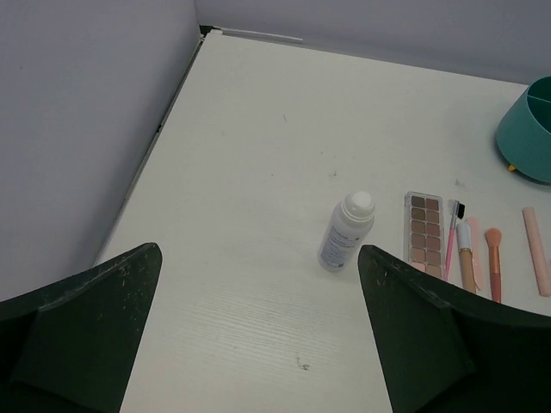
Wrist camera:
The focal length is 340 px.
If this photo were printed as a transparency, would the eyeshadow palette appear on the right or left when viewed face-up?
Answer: Right.
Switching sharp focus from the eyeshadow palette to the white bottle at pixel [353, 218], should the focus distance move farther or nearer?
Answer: Nearer.
